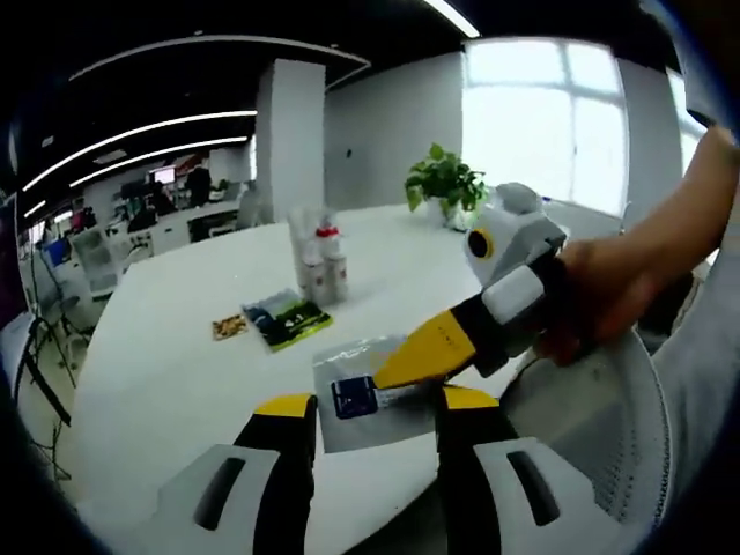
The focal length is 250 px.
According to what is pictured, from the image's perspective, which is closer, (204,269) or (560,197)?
(204,269)

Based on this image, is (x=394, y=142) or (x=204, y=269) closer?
(x=204, y=269)

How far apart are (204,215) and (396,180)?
2.247 meters

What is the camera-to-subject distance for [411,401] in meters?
0.113

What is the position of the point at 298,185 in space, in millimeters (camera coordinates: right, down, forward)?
(-919, -1120, 2743)

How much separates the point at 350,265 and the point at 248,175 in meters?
6.276

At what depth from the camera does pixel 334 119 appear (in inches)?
129.72

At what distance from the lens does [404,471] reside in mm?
173

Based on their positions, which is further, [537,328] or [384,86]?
[384,86]

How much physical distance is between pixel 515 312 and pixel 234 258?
77.1cm

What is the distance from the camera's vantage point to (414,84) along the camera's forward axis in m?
2.261

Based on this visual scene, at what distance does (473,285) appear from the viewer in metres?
0.524

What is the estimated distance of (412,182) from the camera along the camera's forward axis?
1.115m

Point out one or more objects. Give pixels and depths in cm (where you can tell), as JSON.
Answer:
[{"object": "clear sachet", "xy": [372, 390]}, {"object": "small brown packet", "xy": [230, 327], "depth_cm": 36.7}, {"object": "green packet", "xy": [281, 318], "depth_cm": 39.1}, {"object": "skincare bottles", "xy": [319, 256], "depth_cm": 41.3}]

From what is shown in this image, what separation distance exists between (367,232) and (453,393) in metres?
0.875

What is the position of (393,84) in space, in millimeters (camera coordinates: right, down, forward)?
(247, -2484, 2445)

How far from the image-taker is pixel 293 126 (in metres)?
2.393

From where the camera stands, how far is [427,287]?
514 mm
